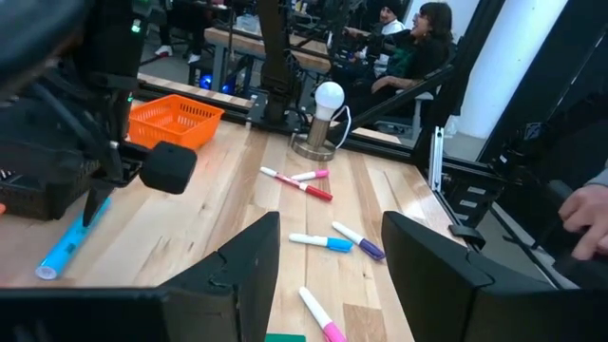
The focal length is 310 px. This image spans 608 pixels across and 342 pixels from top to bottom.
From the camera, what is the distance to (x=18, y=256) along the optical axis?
0.295m

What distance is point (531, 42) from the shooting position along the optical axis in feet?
9.685

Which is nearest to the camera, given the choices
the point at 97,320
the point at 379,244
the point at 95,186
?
the point at 97,320

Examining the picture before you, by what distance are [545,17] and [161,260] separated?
12.471 feet

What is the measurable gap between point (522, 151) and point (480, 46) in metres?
0.291

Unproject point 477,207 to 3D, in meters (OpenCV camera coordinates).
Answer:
(0.440, 0.086, 0.785)

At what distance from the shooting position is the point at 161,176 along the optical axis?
10.42 inches

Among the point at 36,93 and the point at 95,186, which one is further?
the point at 95,186

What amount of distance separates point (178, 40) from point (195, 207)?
3.702 metres

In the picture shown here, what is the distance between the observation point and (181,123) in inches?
24.14

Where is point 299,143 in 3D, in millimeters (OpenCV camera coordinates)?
(-13, -64, 658)

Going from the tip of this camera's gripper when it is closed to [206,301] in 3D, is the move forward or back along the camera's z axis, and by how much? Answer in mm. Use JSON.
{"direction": "back", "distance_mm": 64}

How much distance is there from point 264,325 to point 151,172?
0.218 m

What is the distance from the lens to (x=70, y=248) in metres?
0.300

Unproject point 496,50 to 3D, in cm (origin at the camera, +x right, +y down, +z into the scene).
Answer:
(197.7, -127.9, 316.5)

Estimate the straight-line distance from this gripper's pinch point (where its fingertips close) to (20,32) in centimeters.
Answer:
19.9

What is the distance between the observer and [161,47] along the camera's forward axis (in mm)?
3512

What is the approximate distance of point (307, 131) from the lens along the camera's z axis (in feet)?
2.305

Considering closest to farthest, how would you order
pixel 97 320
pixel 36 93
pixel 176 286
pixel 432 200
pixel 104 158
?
1. pixel 97 320
2. pixel 176 286
3. pixel 36 93
4. pixel 104 158
5. pixel 432 200

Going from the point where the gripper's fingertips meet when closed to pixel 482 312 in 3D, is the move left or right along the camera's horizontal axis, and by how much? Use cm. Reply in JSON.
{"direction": "right", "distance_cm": 2.3}

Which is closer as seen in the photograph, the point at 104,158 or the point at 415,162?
the point at 104,158

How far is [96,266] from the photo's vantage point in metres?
0.306

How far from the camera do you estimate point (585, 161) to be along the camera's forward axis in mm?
1892

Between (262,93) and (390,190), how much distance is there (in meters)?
0.448

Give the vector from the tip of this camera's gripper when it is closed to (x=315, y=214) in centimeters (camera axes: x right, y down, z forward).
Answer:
(0.5, 4.3, 36.7)

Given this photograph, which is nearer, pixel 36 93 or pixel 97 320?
pixel 97 320

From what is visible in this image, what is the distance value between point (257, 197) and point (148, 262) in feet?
0.618
